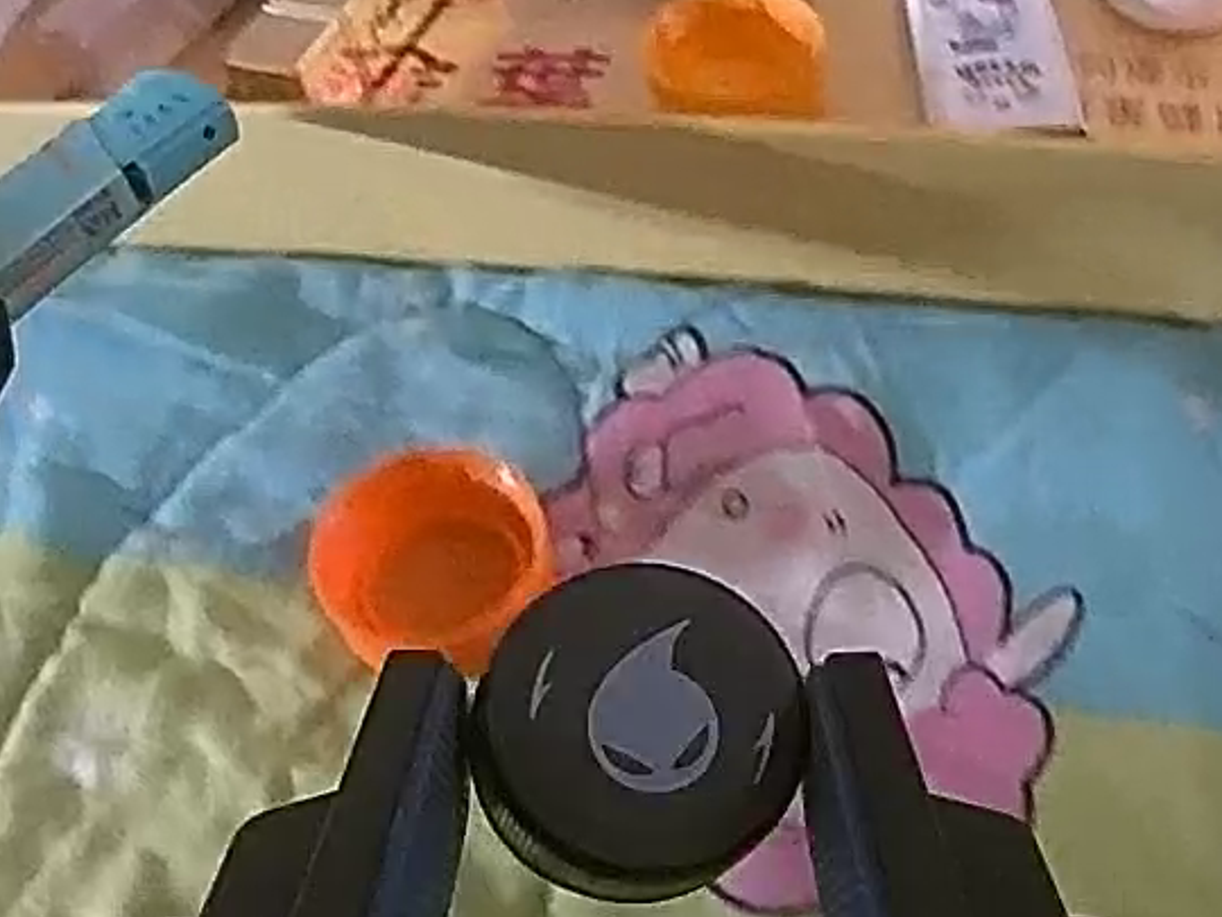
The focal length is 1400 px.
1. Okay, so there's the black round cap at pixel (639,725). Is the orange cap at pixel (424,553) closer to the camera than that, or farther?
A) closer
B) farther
B
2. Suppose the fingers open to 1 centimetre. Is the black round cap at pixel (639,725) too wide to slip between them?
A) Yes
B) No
A
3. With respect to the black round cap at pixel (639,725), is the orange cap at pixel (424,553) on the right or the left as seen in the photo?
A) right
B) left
B
